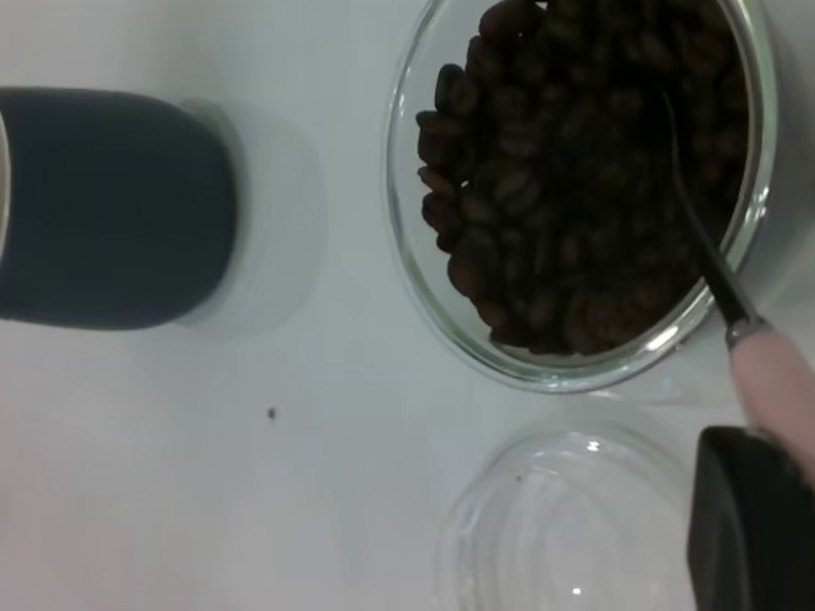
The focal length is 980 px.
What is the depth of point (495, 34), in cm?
20.6
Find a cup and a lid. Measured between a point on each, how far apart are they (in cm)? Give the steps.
Cup: pixel (84, 206), depth ~ 34.3 cm
Lid: pixel (573, 521), depth ~ 27.0 cm
Difference in the image plane ~ 18.0 cm
Depth difference = 34.3 - 27.0 = 7.3 cm
Total distance = sqrt(difference in the image plane**2 + depth difference**2) = sqrt(18.0**2 + 7.3**2) = 19.4 cm
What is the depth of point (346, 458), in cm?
34.0
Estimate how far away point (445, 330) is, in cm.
20.1
